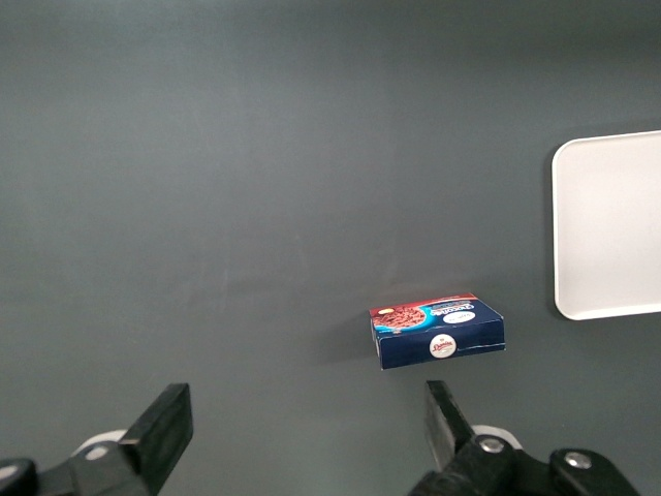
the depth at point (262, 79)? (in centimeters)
The camera is 56 cm from point (262, 79).
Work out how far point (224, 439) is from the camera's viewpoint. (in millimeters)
634 mm from the camera.
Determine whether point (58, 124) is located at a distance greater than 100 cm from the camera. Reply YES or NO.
NO.
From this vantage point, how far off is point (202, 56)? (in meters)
I'd say 0.55 m.
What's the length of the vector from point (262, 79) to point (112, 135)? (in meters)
Estimated: 0.23 m.
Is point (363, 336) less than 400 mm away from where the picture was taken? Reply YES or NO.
NO.
